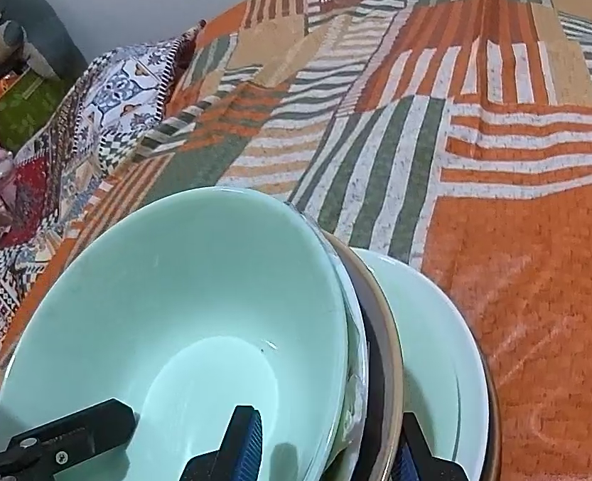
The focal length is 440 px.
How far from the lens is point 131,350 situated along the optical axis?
0.168 meters

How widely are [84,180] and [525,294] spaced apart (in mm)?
727

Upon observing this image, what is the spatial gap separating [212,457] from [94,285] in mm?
105

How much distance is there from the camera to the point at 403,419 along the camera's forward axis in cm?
10.0

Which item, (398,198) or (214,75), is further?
(214,75)

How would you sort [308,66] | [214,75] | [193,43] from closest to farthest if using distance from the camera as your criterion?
[308,66] → [214,75] → [193,43]

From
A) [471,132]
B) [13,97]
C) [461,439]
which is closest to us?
[461,439]

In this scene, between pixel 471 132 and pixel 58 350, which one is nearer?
pixel 58 350

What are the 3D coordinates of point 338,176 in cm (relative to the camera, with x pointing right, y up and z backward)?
(2.7, 4.2, -28.2)

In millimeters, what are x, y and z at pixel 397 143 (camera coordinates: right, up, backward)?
(65, 65, -280)

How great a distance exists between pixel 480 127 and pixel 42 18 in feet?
5.400

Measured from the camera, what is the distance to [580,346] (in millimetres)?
152

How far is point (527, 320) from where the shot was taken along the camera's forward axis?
171mm

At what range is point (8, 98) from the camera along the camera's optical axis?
1.233 metres

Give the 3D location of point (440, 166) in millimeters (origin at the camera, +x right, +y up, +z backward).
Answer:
(89, 48, -265)

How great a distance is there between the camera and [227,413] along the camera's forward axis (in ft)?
0.476

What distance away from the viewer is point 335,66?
444mm

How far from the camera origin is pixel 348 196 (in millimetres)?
268

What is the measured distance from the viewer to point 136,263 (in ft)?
0.539

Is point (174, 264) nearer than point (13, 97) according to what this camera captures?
Yes

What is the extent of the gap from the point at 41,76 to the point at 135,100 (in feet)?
3.291

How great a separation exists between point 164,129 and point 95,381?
1.393ft

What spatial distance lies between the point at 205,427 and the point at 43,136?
925 millimetres
